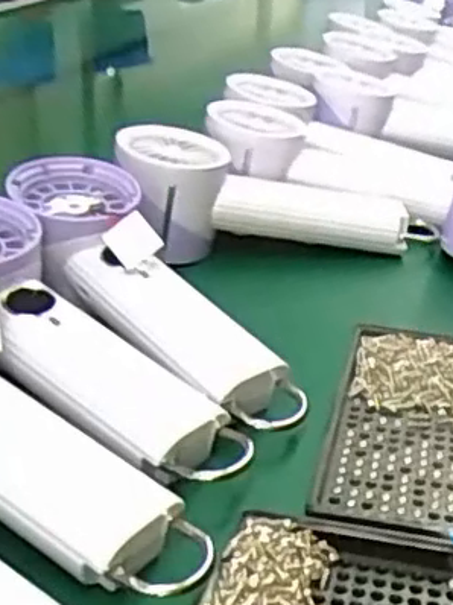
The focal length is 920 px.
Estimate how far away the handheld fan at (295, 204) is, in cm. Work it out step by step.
Opposite edges: (150, 223), (430, 225)
Actual span ~ 16.4 cm
Span in the image = sqrt((430 - 150)**2 + (225 - 223)**2) = 280 px
Depth = focal length * actual span / span in the image = 920 * 16.4 / 280 = 53.9 cm
